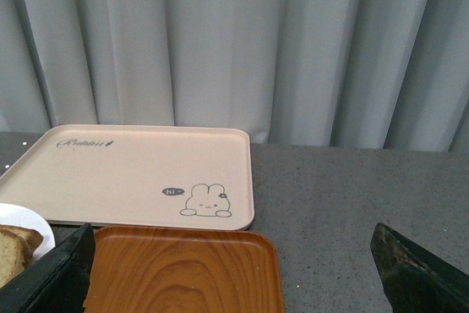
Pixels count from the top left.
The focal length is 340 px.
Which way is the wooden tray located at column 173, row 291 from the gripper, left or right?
left

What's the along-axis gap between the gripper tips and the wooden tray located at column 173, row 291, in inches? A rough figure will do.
6 in

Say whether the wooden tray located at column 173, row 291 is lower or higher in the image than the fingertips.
lower

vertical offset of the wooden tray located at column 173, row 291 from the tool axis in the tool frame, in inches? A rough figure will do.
9 in down

